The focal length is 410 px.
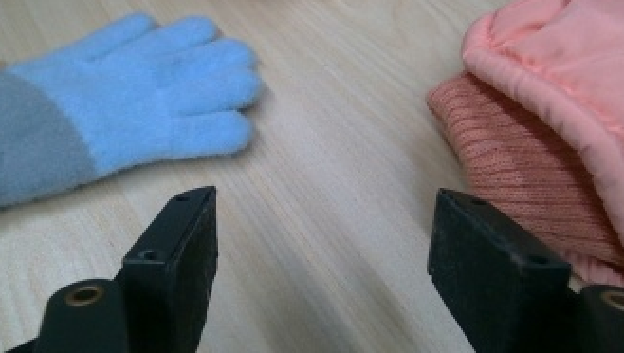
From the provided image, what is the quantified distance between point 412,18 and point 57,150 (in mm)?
153

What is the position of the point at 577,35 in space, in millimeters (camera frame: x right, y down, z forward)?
(70, -37, 114)

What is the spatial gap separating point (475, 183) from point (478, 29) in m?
0.053

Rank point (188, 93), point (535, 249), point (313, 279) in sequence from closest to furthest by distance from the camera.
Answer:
point (535, 249) → point (313, 279) → point (188, 93)

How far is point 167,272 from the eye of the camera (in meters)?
0.063

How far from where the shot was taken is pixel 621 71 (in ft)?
0.352

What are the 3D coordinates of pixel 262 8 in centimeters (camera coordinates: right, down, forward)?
(-2.3, -7.7, 18.8)

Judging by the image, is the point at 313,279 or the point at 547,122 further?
the point at 313,279

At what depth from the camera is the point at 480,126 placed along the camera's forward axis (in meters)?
0.125

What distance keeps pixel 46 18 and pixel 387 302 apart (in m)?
0.194

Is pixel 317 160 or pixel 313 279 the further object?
pixel 317 160

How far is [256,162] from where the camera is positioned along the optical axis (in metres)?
0.151

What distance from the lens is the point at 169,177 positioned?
0.482 ft

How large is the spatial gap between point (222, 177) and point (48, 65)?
0.084 m

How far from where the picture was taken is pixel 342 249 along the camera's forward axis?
0.136m

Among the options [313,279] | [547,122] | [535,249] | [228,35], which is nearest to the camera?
[535,249]

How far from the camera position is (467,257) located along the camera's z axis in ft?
0.268

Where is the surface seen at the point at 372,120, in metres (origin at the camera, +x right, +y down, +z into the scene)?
(0.023, -0.021, 0.160)

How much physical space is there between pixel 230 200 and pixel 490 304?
0.093 metres

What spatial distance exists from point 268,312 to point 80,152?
0.083 metres

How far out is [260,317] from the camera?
12.5cm

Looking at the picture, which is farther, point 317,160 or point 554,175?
point 317,160

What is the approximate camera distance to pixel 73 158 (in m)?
0.135
